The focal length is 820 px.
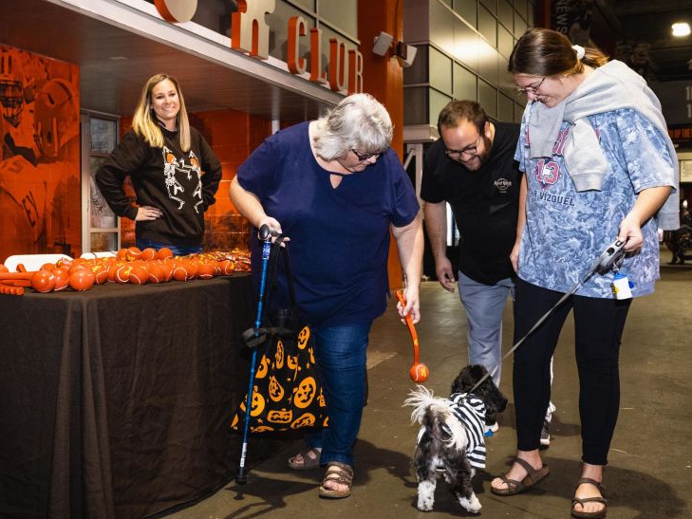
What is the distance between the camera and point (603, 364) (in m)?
3.05

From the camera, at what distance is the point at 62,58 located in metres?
6.85

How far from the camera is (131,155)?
12.9 ft

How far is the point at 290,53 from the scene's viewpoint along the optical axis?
8969 mm

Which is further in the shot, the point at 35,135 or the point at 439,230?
the point at 35,135

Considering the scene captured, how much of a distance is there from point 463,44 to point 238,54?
27.2 feet

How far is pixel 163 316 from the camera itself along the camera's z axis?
9.28ft

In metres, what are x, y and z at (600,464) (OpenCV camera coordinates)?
(0.92, 0.75, 3.17)

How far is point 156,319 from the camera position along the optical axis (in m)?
2.78

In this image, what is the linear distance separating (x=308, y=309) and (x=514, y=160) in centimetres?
117

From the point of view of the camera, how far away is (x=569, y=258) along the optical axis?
305 cm

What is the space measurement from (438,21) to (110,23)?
897cm

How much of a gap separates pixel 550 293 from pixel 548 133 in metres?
0.58

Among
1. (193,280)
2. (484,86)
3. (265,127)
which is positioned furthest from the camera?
(484,86)

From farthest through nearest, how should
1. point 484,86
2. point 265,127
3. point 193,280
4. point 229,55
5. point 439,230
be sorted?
point 484,86 → point 265,127 → point 229,55 → point 439,230 → point 193,280

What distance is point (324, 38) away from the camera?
10.4 metres

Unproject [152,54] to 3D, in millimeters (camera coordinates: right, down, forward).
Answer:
(-1658, -1759, 6887)

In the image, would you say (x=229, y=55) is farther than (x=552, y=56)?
Yes

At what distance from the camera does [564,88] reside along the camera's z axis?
3.04m

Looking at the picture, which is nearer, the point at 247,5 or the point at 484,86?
the point at 247,5

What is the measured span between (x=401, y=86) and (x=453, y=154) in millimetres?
9394

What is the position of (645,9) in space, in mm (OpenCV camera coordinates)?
(8713, -7323, 25046)

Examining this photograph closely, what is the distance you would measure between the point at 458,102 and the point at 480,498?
163 centimetres
